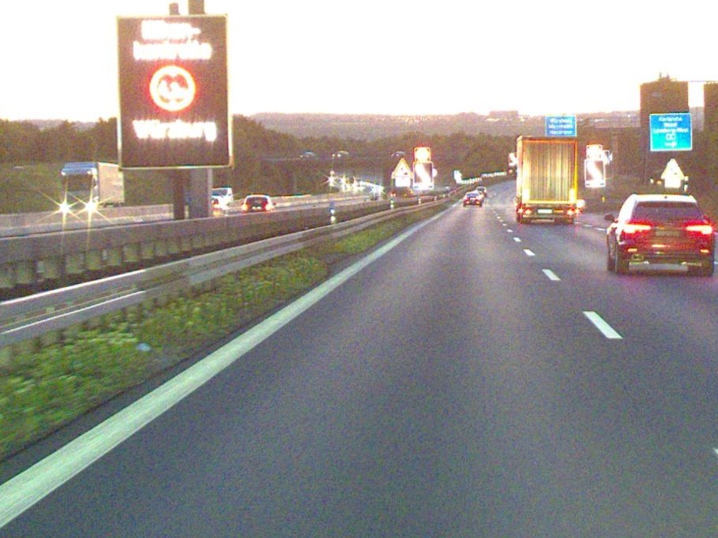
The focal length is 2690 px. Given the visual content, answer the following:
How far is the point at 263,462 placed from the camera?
15191 mm

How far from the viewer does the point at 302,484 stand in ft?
46.5

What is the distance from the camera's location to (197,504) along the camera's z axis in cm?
1312

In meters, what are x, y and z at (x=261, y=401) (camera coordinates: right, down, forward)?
(-0.69, 0.94, 19.21)

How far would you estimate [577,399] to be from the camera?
1948 cm

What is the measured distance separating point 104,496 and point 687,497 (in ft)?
9.53

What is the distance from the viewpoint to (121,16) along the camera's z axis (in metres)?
42.8

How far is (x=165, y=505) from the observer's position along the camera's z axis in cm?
1304

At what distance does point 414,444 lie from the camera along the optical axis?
1647cm

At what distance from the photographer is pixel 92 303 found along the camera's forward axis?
2127 cm

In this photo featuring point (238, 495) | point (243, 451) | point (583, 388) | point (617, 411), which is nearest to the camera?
point (238, 495)

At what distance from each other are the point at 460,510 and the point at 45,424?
567 centimetres

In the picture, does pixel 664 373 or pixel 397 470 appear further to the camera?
pixel 664 373

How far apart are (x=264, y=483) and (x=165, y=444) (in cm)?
210

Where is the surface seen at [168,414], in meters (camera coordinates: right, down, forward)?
(-1.28, 0.97, 18.23)

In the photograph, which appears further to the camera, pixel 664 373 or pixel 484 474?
pixel 664 373

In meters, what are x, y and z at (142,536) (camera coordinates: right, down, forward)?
(-0.96, 1.18, 12.01)

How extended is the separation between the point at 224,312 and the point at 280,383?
10.2 metres

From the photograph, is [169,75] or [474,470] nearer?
[474,470]

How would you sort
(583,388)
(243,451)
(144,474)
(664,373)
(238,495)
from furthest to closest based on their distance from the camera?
(664,373)
(583,388)
(243,451)
(144,474)
(238,495)

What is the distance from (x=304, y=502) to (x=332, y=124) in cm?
2983

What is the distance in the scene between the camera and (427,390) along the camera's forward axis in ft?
66.6

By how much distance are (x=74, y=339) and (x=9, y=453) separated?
7.18 metres
